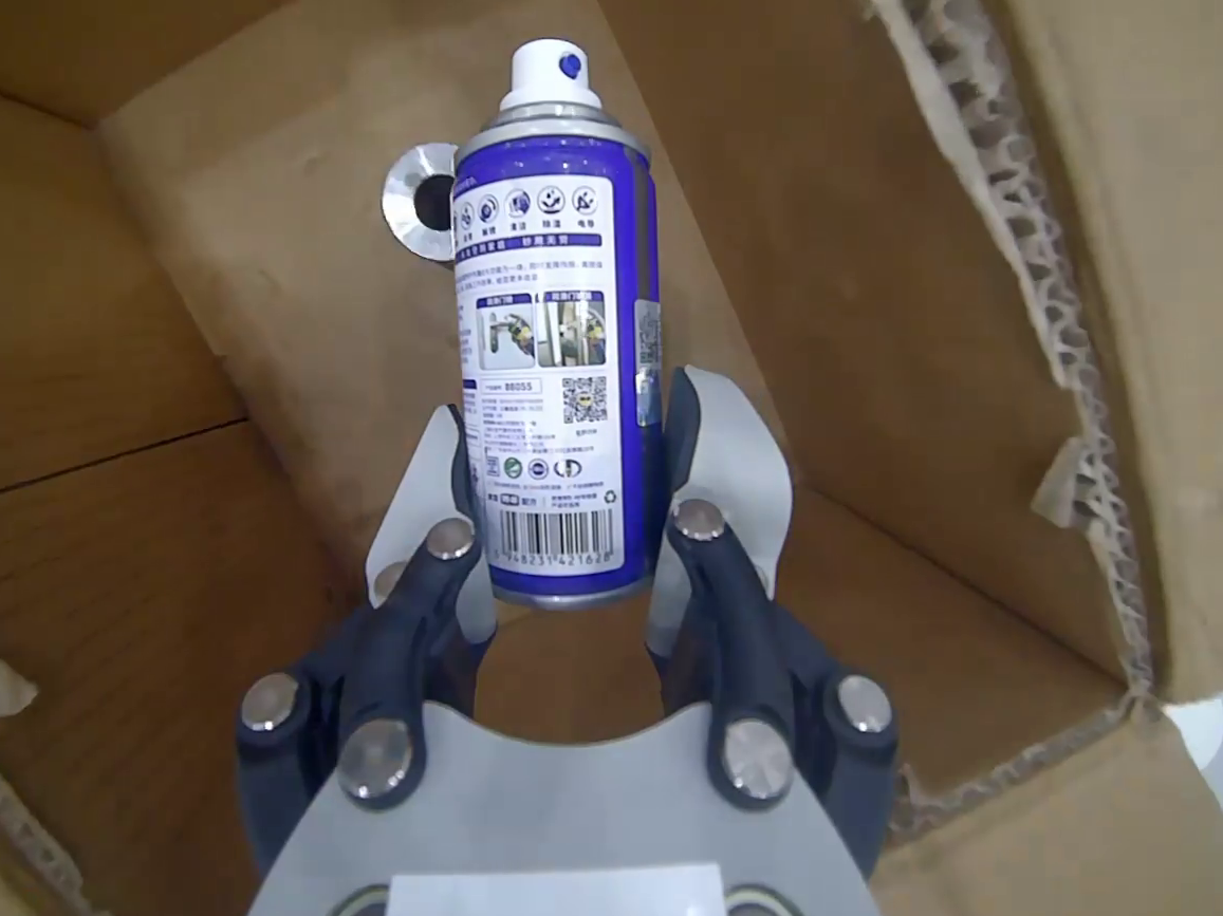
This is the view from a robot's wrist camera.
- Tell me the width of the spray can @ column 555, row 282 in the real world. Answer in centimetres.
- 4.2 centimetres.
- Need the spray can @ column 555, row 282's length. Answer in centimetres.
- 11.5 centimetres.
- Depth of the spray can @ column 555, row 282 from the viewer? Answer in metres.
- 0.095 metres.
